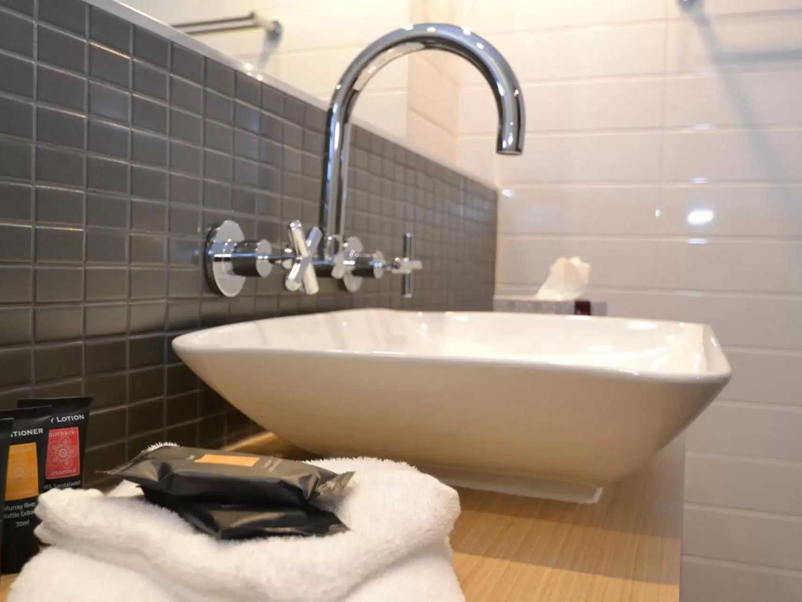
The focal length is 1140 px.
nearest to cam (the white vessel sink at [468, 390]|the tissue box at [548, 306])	The white vessel sink.
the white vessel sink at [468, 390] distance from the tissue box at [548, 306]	30 in.
